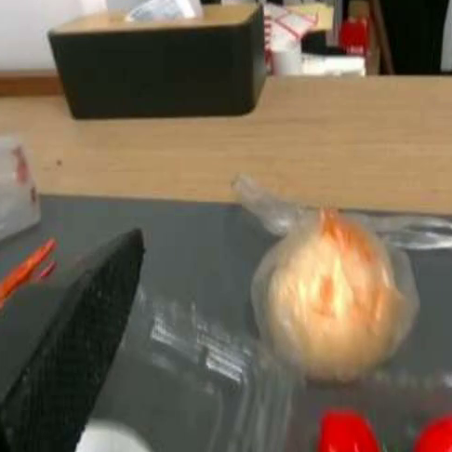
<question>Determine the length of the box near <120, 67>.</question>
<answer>Looks like 0.237 meters.</answer>
